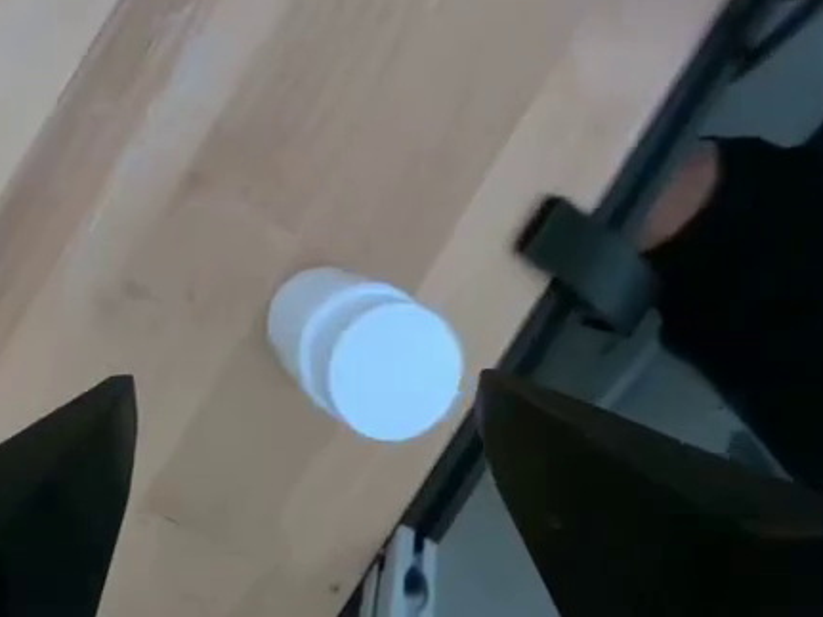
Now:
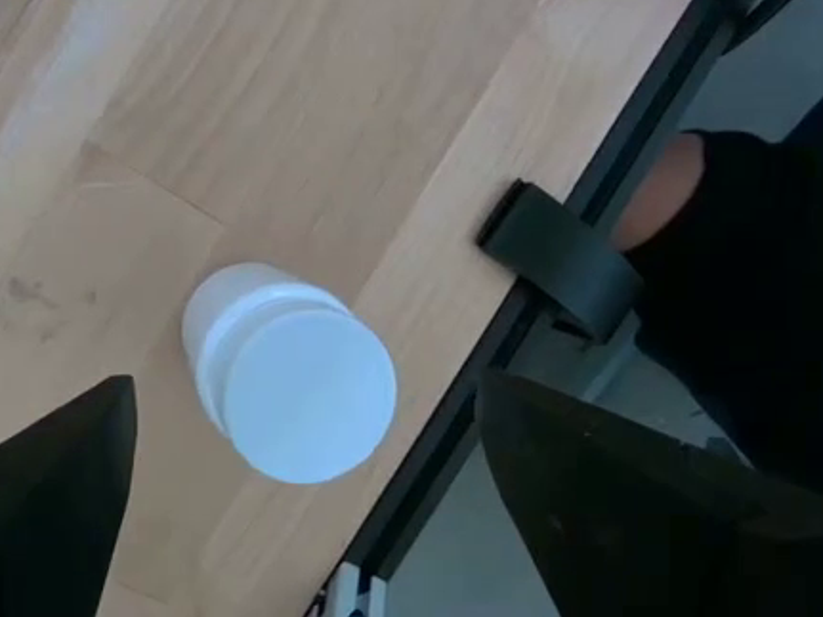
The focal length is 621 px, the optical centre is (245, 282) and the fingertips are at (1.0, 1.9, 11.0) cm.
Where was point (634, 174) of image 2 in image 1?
[654, 187]
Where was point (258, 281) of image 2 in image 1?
[338, 282]
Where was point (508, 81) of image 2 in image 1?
[544, 108]
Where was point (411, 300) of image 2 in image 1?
[461, 298]
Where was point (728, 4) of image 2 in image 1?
[737, 38]
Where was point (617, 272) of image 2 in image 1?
[639, 273]
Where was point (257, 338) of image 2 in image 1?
[357, 324]
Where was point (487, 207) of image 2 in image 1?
[525, 218]
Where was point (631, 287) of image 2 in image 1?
[651, 286]
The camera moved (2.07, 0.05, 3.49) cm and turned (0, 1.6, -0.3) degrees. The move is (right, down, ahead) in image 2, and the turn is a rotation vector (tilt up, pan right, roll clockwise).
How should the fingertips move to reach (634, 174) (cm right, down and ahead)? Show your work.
Same point in image 1: (654, 187)
Lens distortion: small
Corrected for the turn = (654, 187) rotated by (0, -1.6, 0.3) degrees = (630, 191)
Parallax in y = 191 - 174 = 17 px
Pixels from centre = 191 - 282 = -91 px
Depth = (focal length * move down - pixels from centre * move ahead) / parallax = (621 * 0.05 - (-91) * 3.49) / 17 = (31.05 - (-317.59)) / 17 = 348.64 / 17 = 20.5 cm
Right of the camera ≈ 13.0 cm
Down from the camera ≈ -3.6 cm
From the fingertips = (right, down, depth) - fingertips = (13.0, -3.6, 20.5) - (1.0, 1.9, 11.0) = (12.0, -5.5, 9.5) cm
Is that point where the fingertips would close? no
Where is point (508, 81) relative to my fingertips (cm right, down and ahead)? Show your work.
Same point in image 1: (544, 108)
Lens distortion: small
Corrected for the turn = (544, 108) rotated by (0, -1.6, 0.3) degrees = (524, 112)
Parallax in y = 112 - 81 = 31 px
Pixels from centre = 112 - 282 = -170 px
Depth = (focal length * move down - pixels from centre * move ahead) / parallax = (621 * 0.05 - (-170) * 3.49) / 31 = (31.05 - (-593.3)) / 31 = 624.35 / 31 = 20.1 cm
Right of the camera = (x - centre x) * depth / focal length = (508 - 245) * 20.1 / 621 = 8.5 cm
Down from the camera = (y - centre y) * depth / focal length = (81 - 282) * 20.1 / 621 = -6.5 cm
From the fingertips = (right, down, depth) - fingertips = (8.5, -6.5, 20.1) - (1.0, 1.9, 11.0) = (7.5, -8.4, 9.1) cm
Is that point where the fingertips would close? no
